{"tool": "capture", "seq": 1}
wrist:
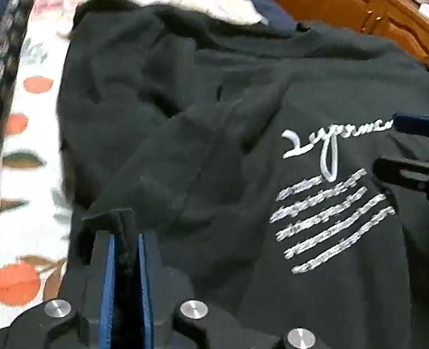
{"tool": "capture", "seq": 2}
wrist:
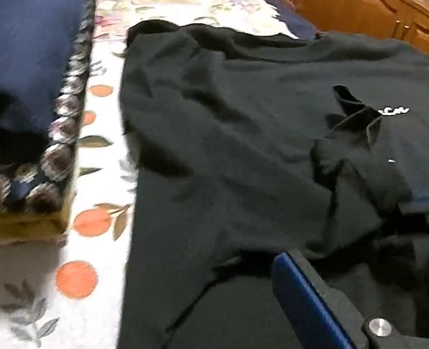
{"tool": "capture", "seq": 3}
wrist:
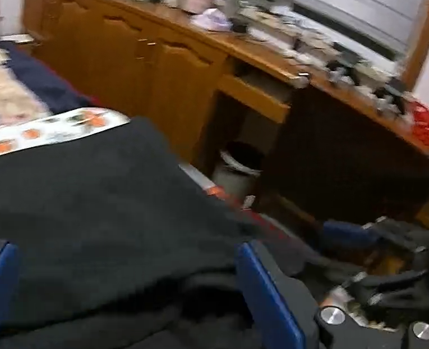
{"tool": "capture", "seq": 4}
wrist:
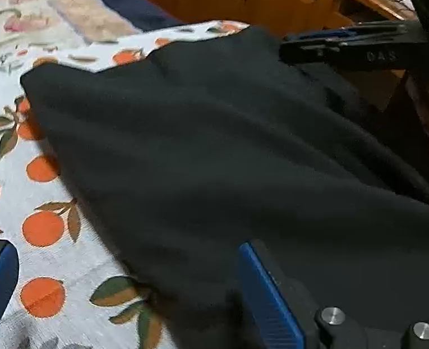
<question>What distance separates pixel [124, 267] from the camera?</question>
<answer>15.6 centimetres.</answer>
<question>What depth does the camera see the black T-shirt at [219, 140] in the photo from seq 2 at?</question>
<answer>22.5 centimetres.</answer>
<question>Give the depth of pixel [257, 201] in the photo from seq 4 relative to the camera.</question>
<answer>16.4 centimetres.</answer>
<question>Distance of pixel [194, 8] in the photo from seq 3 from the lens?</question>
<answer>148.6 centimetres.</answer>
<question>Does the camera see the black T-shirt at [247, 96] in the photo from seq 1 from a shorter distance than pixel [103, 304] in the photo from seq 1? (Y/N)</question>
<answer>N.</answer>
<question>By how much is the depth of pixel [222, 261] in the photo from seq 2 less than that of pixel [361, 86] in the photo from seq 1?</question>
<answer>15.1 centimetres.</answer>
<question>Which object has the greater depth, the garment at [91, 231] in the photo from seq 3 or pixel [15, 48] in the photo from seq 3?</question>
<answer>Pixel [15, 48] in the photo from seq 3.</answer>
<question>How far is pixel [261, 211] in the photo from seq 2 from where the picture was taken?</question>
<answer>19.8 centimetres.</answer>
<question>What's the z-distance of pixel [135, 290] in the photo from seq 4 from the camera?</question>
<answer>15.0 centimetres.</answer>
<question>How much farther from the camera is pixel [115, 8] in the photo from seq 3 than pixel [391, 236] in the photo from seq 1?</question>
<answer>122.6 centimetres.</answer>
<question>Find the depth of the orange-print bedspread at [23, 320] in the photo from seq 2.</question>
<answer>13.1 centimetres.</answer>
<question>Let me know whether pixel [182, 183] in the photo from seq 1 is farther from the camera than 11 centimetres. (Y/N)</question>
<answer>Y.</answer>
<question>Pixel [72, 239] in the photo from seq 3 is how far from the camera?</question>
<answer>28.1 centimetres.</answer>
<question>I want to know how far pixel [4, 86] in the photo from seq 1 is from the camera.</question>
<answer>10.9 centimetres.</answer>
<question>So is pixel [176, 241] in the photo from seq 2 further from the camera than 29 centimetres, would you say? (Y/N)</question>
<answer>N.</answer>
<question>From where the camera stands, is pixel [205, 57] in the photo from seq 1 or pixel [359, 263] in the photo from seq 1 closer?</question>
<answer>Pixel [359, 263] in the photo from seq 1.</answer>
